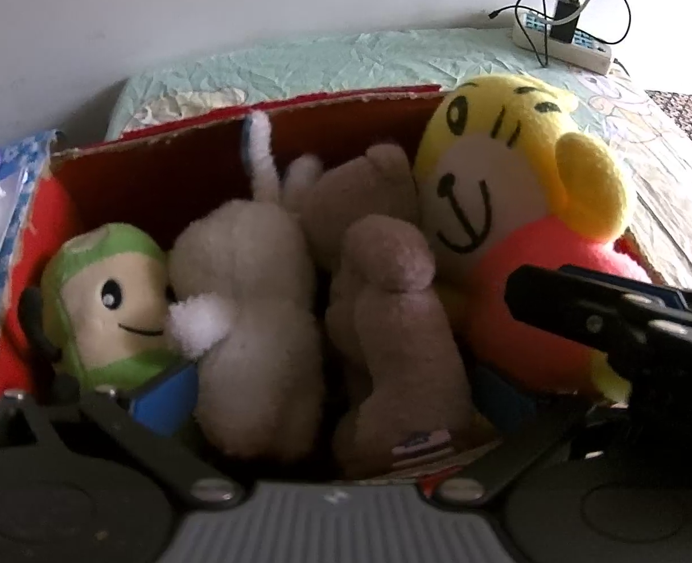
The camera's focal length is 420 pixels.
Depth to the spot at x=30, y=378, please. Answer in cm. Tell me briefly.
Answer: The spot at x=30, y=378 appears at a camera distance of 14.5 cm.
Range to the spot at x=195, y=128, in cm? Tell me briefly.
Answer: Seen from the camera, the spot at x=195, y=128 lies at a depth of 20.2 cm.
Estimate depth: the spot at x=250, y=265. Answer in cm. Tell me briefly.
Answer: The z-distance from the camera to the spot at x=250, y=265 is 17.2 cm.
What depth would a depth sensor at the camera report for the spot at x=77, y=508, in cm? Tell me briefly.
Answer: The spot at x=77, y=508 is at a depth of 4.9 cm.
